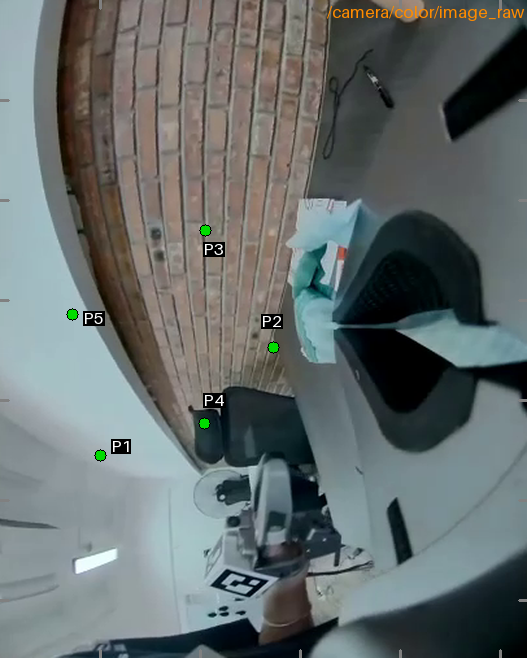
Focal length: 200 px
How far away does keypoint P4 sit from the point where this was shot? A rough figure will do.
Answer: 83cm, roughly.
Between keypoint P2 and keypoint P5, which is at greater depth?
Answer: Keypoint P2 is further.
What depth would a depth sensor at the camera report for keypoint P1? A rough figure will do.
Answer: I'd estimate 161cm.
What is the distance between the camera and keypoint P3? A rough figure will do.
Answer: Somewhere near 53cm.
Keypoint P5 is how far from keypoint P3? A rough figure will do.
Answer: 51cm or so.
